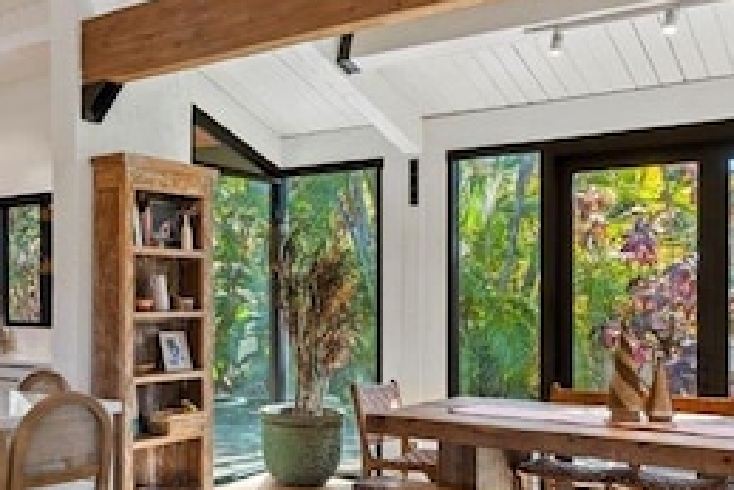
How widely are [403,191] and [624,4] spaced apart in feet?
7.47

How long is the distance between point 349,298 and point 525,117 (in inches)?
61.6

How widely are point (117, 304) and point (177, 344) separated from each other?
24.9 inches

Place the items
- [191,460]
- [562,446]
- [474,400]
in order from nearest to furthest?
[562,446], [474,400], [191,460]

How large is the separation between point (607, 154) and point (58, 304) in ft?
10.9

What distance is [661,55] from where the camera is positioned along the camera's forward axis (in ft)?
16.7

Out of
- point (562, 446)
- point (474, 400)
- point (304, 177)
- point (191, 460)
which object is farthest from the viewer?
point (304, 177)

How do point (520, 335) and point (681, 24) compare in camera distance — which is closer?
point (681, 24)

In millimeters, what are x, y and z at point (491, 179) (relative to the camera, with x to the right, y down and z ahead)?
(773, -408, 5982)

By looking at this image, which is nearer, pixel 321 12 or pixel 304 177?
pixel 321 12

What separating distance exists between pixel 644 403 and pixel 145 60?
2851mm

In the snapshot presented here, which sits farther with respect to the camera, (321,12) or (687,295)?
(687,295)

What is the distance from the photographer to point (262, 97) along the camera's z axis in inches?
240

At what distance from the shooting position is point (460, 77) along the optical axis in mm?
5620

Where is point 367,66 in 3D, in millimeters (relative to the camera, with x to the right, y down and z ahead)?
(-25, -975, 5053)

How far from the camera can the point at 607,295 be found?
551cm

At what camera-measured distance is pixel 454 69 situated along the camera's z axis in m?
5.54

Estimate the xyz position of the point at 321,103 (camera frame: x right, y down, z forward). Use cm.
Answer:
(-33, -94, 608)

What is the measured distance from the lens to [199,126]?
582 centimetres

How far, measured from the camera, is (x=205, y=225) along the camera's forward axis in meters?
5.38

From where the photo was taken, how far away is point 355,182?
6452 millimetres

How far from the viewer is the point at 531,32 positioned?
4.51m

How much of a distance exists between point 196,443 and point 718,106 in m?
3.49
